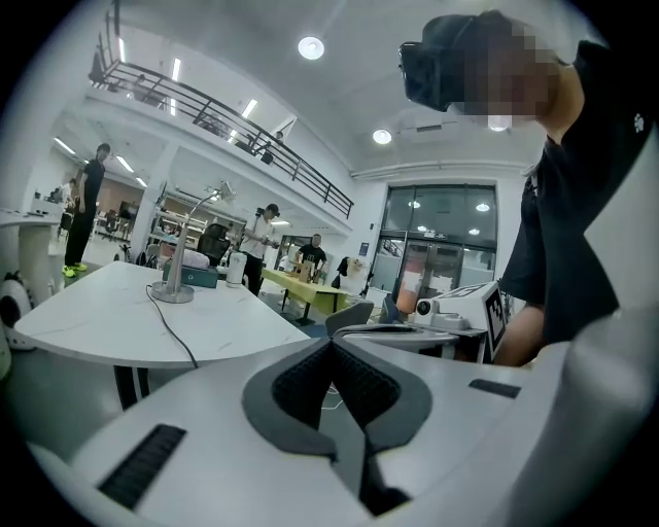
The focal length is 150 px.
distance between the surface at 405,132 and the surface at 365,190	246 cm.
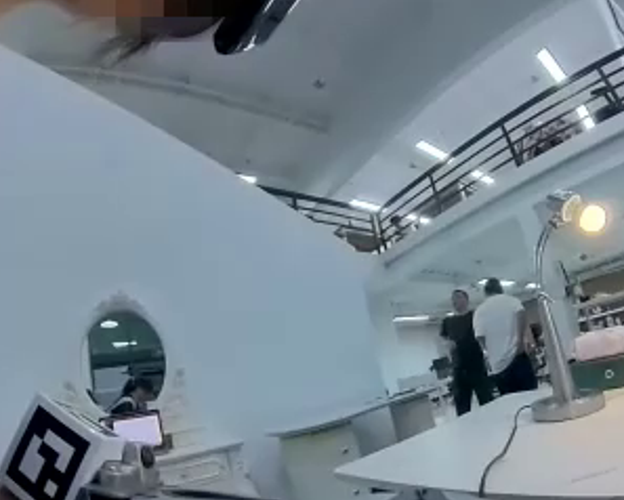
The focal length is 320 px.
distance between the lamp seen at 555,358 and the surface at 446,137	673 cm.
